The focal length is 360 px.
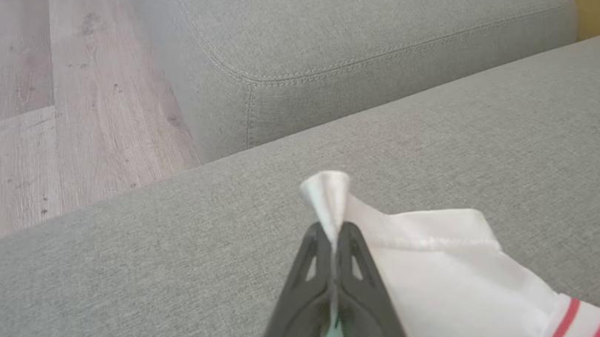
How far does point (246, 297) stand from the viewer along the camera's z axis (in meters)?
0.171

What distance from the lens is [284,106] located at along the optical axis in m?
0.381

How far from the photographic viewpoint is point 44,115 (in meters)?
0.885

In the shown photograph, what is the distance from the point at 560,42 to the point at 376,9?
0.297 meters

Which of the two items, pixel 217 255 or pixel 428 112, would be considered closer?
pixel 217 255

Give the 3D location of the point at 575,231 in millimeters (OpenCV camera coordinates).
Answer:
(149, 34, 180)

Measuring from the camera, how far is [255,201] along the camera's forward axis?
0.220 meters

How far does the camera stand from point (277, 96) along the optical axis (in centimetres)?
37.8

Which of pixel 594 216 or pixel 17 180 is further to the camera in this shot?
pixel 17 180

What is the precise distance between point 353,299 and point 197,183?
188mm

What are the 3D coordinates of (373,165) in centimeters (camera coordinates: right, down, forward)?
(4.7, -0.2, 23.2)

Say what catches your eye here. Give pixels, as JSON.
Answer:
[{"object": "garment", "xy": [451, 276]}]

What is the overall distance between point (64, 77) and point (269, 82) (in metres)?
0.840

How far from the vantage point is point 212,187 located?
0.239 metres

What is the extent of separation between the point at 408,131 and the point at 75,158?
756 mm

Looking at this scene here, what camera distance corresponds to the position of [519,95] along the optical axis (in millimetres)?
281

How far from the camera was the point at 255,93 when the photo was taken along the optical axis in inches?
15.00

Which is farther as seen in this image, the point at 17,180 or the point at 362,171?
the point at 17,180
